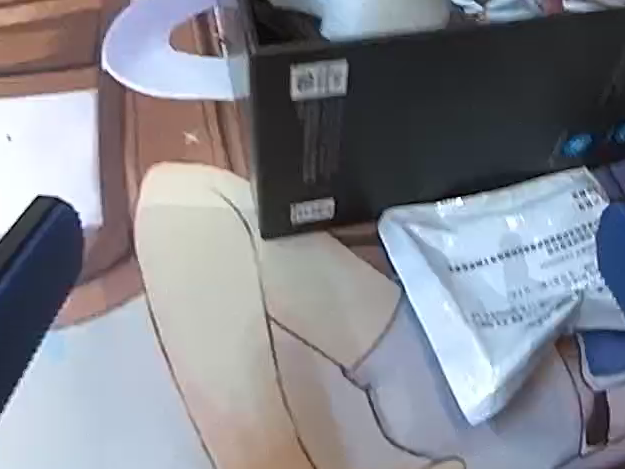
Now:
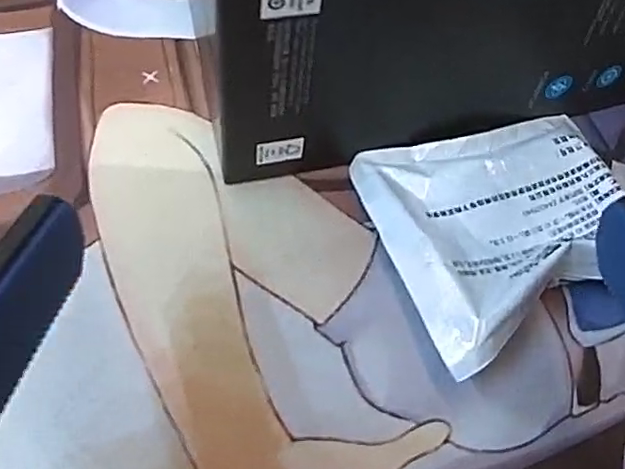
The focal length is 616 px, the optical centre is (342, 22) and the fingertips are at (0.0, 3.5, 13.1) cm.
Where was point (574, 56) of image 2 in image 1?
[591, 116]
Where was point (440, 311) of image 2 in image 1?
[458, 359]
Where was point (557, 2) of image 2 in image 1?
[573, 69]
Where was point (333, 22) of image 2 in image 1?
[359, 98]
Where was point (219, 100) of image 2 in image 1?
[255, 165]
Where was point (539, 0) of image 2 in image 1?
[555, 68]
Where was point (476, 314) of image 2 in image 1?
[492, 362]
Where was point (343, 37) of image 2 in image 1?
[369, 110]
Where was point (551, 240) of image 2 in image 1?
[566, 291]
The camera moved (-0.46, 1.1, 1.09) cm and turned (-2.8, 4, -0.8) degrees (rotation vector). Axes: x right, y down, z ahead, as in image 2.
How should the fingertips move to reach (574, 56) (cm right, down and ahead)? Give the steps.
In image 1: (591, 116)
Lens distortion: too large to triangulate
Estimated depth ≈ 17.3 cm
Right of the camera ≈ 6.9 cm
Down from the camera ≈ 1.0 cm
From the fingertips = (right, down, depth) - fingertips = (6.9, 1.0, 17.3) - (0.0, 3.5, 13.1) = (6.9, -2.5, 4.2) cm
Between the fingers? no
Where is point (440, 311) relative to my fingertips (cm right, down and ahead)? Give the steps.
In image 1: (458, 359)
Lens distortion: too large to triangulate
Estimated depth ≈ 13.0 cm
Right of the camera ≈ 2.3 cm
Down from the camera ≈ 6.7 cm
From the fingertips = (right, down, depth) - fingertips = (2.3, 6.7, 13.0) - (0.0, 3.5, 13.1) = (2.3, 3.2, -0.1) cm
Between the fingers? no
